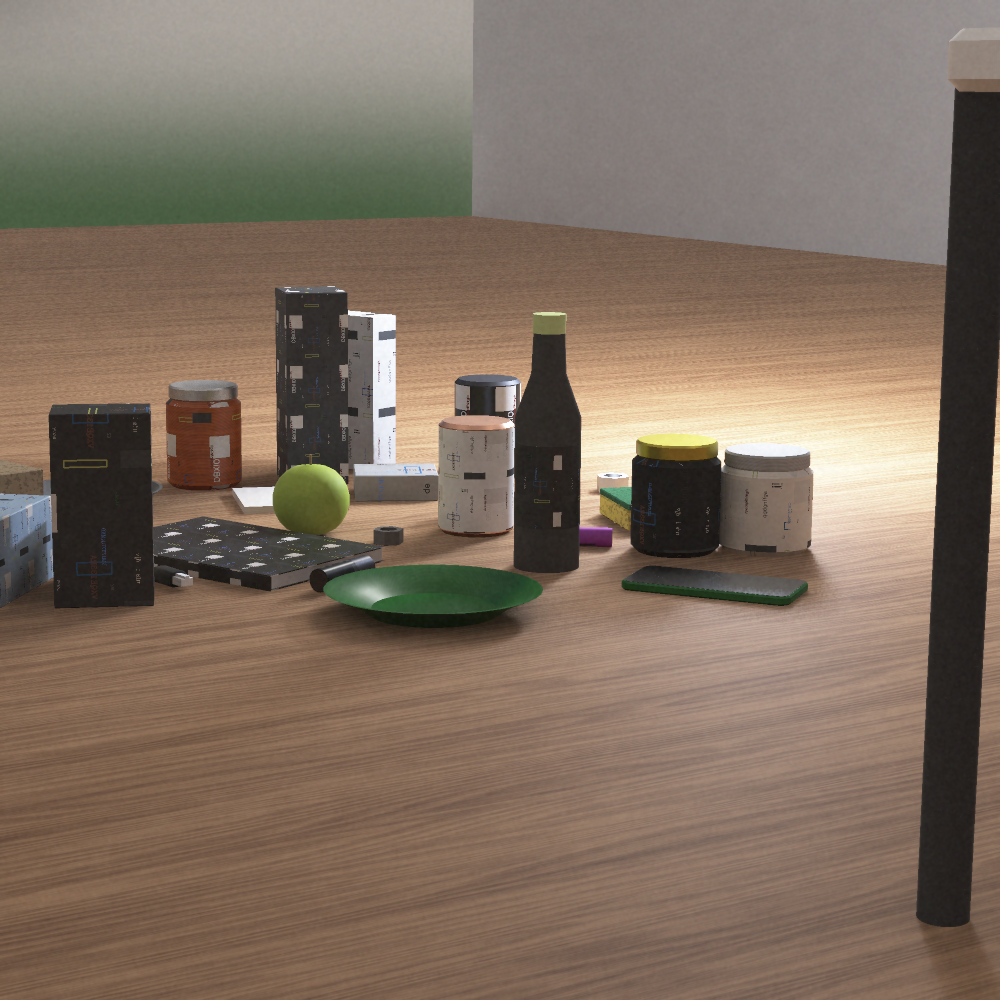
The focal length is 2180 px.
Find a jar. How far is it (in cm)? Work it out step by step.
Pixel: (203, 435)
Opposite edges: (204, 380), (204, 490)
Apparent span = 490 - 380 = 110 px
True span: about 11.8 cm
Distance = focal length * true span / apparent span = 2180 * 11.8 / 110 = 233.9 cm
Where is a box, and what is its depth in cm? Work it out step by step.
Pixel: (312, 377)
Opposite edges: (276, 385), (347, 385)
Apparent span = 347 - 276 = 71 px
True span: about 7.9 cm
Distance = focal length * true span / apparent span = 2180 * 7.9 / 71 = 242.6 cm
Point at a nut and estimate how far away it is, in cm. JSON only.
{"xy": [388, 536], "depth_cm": 207.5}
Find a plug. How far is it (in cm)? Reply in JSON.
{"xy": [171, 576], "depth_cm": 189.4}
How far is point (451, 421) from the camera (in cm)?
212.2
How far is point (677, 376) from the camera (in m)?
3.315
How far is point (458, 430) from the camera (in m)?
2.100
